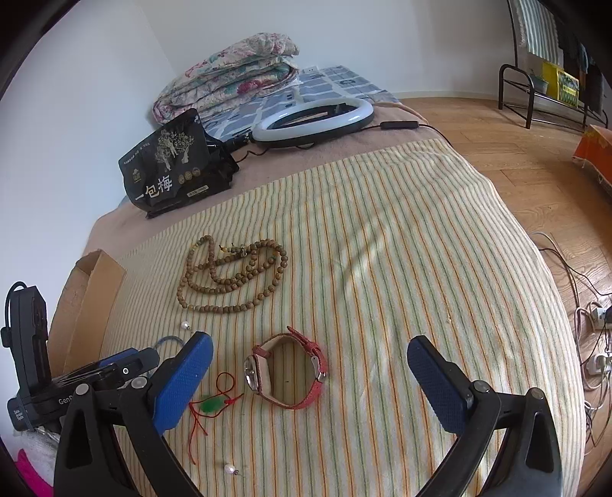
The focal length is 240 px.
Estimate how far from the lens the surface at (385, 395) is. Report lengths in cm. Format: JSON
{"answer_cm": 13.9}
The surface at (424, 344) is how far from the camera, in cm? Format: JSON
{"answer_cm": 9.0}
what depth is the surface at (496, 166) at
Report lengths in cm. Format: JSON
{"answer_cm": 66.4}
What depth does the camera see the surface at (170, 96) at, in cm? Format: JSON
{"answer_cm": 75.2}
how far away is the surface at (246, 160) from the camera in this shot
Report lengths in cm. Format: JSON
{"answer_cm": 40.9}
